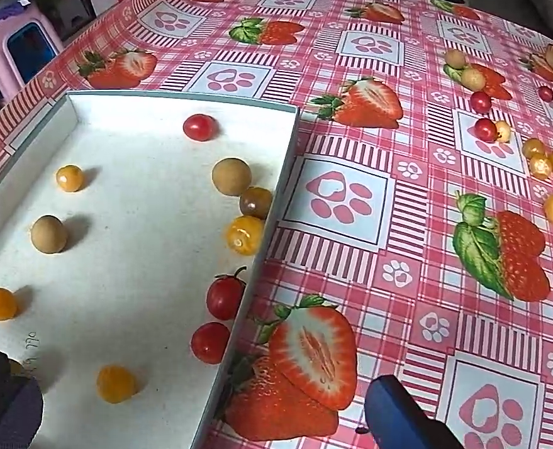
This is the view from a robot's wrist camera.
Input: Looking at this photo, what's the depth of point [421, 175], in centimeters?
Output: 28.3
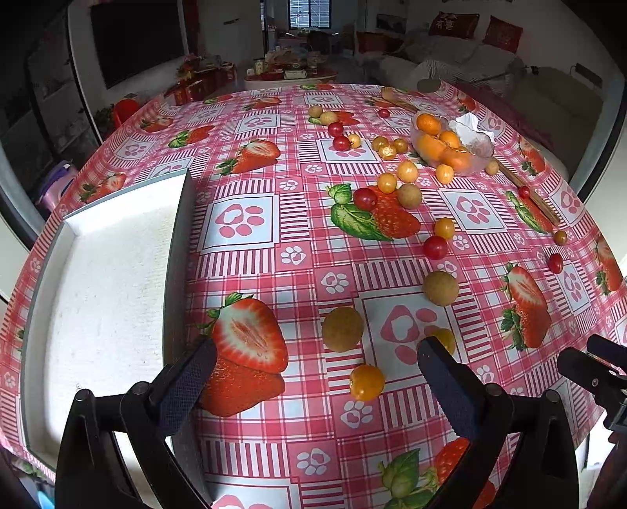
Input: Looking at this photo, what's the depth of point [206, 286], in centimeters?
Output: 17.5
